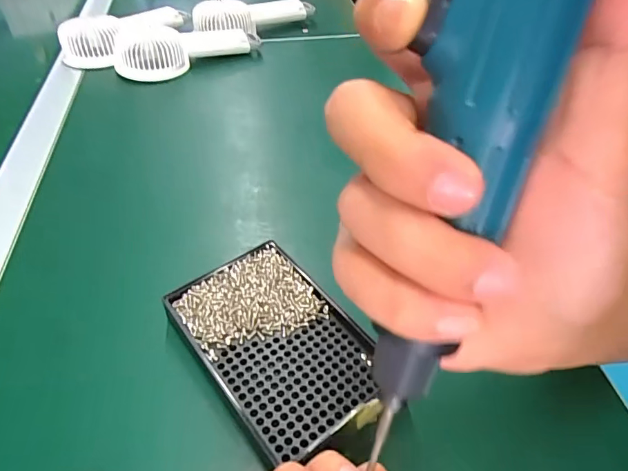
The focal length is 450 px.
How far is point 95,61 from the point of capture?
1.832 ft

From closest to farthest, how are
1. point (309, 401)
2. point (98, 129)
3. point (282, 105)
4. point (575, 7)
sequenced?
point (575, 7)
point (309, 401)
point (98, 129)
point (282, 105)

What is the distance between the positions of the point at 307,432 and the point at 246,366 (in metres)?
0.05

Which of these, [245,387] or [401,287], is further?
[245,387]

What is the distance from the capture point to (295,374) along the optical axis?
26.8 cm

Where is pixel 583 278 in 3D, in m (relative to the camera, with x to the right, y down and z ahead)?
(0.078, 0.013, 0.129)

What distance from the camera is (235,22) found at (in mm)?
605

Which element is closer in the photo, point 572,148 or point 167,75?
point 572,148

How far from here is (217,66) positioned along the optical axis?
577 mm

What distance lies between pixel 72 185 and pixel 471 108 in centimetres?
39.5

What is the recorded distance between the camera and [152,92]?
1.710ft

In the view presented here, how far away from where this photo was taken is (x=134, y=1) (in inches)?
30.11

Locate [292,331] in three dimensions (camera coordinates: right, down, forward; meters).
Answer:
(-0.014, 0.061, 0.288)

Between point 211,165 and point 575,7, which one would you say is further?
point 211,165

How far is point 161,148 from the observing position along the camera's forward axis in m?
0.44

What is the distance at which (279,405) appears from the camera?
0.26m

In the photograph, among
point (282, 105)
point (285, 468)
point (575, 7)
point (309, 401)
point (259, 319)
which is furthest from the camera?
point (282, 105)

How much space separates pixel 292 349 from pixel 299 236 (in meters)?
0.12

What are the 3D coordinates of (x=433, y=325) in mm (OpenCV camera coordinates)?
(33, 25, 123)

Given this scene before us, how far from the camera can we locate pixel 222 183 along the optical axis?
41.3cm

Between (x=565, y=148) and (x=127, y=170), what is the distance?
1.279 ft

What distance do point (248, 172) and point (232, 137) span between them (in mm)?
61

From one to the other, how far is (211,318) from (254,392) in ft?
0.19
